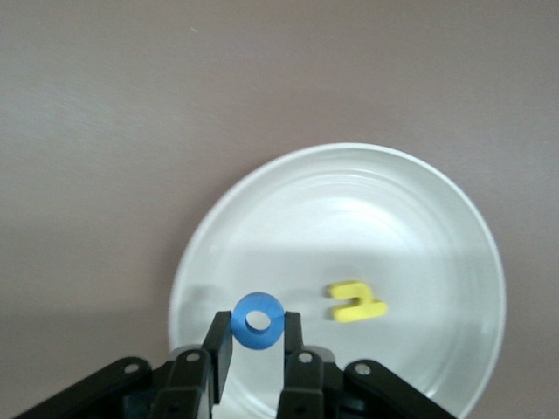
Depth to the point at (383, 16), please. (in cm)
21.4 centimeters.

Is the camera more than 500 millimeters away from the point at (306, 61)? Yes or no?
No.

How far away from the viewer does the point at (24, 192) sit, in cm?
18.8 centimeters.

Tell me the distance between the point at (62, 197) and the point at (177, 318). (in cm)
9.6 centimeters.

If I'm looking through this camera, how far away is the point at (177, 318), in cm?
17.9 centimeters.

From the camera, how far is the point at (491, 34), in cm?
22.5 centimeters.

